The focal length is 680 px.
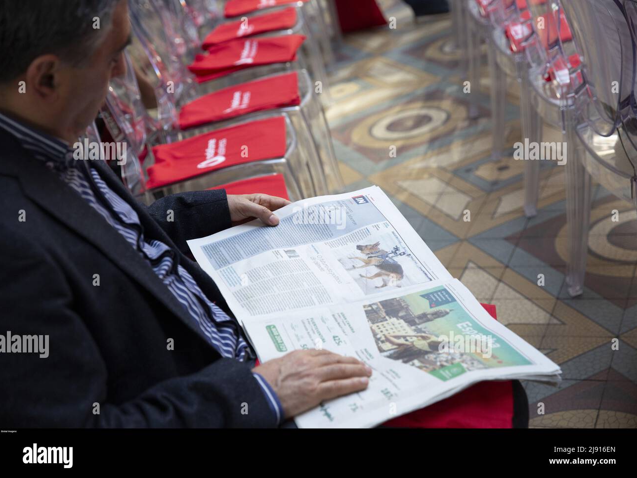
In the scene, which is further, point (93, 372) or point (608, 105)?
point (608, 105)

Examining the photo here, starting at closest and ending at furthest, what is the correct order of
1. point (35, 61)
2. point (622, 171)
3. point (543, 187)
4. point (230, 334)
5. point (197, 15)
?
1. point (35, 61)
2. point (230, 334)
3. point (622, 171)
4. point (543, 187)
5. point (197, 15)

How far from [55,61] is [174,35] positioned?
205 centimetres

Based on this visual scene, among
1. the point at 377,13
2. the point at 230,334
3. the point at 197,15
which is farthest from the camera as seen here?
the point at 377,13

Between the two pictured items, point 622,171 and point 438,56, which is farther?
point 438,56

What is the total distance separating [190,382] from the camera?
30.4 inches

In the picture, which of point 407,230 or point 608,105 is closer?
point 407,230

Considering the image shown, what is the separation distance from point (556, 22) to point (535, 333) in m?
0.82

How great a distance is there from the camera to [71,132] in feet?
2.51

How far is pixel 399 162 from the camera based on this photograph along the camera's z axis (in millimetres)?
2767

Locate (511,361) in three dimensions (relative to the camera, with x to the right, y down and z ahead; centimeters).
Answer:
(23, 14, 80)

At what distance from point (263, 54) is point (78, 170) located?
5.81 ft

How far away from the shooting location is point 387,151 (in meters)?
2.89

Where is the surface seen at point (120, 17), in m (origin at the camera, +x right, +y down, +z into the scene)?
(-0.22, -0.24, 0.74)

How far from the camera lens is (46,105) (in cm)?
72

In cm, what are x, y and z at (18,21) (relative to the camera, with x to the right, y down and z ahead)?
(-30, -21, 67)

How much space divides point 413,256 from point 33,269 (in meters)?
0.54

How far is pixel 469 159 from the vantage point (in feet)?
8.76

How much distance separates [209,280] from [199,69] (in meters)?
1.60

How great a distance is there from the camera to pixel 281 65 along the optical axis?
2.49m

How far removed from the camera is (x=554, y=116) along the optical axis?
1.80m

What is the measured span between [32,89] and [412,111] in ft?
8.56

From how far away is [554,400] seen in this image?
5.02 ft
